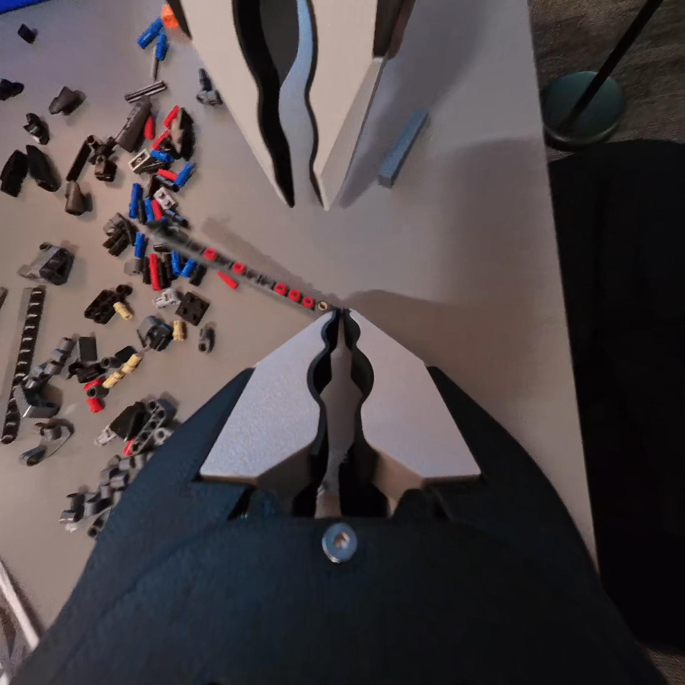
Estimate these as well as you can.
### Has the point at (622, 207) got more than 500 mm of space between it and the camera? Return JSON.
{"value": false}

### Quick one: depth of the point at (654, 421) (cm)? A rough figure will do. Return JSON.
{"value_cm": 19}

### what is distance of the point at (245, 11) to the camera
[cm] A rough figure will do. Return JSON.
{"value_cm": 9}

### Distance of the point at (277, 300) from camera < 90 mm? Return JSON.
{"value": false}

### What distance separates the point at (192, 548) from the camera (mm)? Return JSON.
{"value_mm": 48}

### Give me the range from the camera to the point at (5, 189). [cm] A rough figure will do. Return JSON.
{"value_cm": 21}

